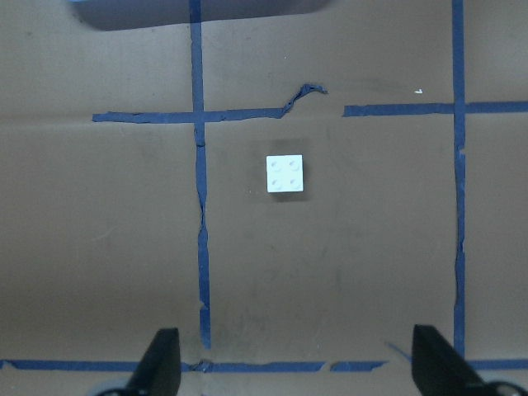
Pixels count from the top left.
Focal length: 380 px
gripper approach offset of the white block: 7.3 inches
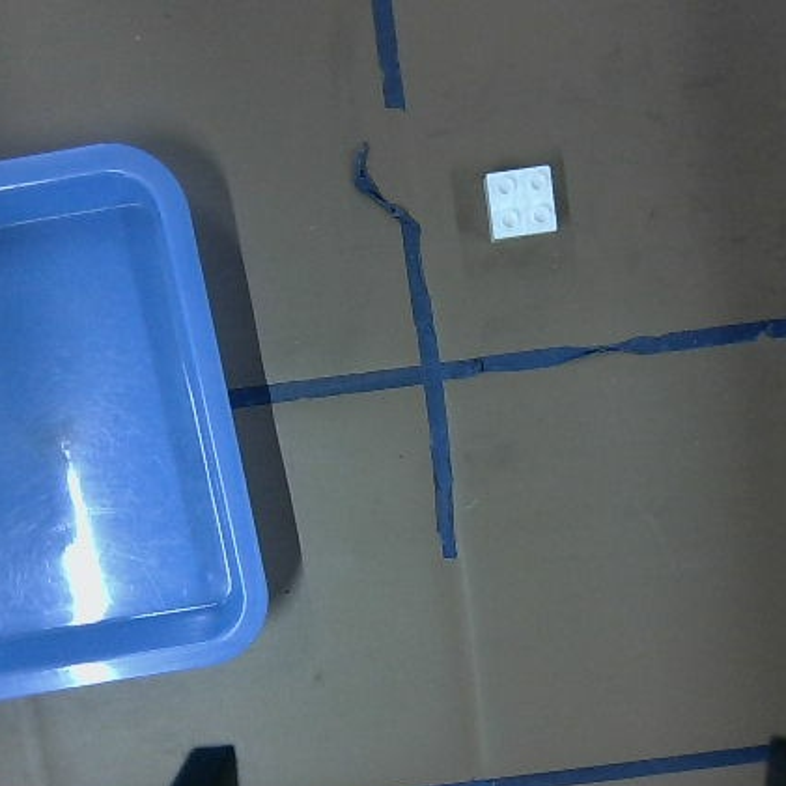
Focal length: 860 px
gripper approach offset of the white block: 11.1 inches
